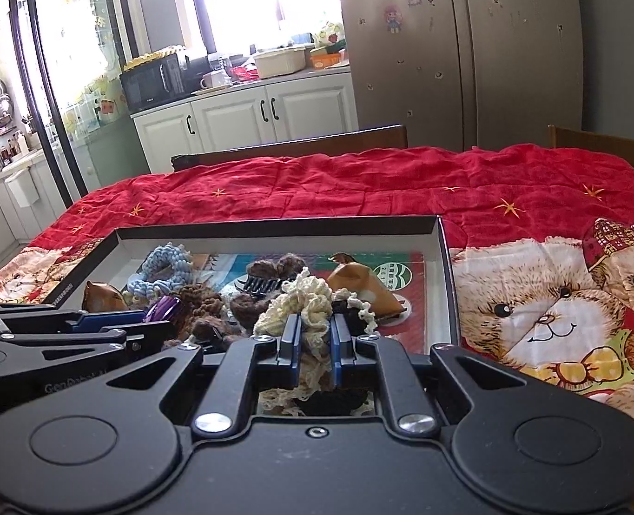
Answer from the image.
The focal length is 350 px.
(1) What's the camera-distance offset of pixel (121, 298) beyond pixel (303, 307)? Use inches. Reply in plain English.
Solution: Roughly 3.9 in farther from the camera.
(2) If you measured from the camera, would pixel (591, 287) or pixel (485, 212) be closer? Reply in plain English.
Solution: Pixel (591, 287) is the nearer one.
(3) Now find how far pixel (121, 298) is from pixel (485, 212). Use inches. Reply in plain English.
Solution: Roughly 12.9 in.
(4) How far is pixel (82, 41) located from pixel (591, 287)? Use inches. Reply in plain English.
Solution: roughly 97.1 in
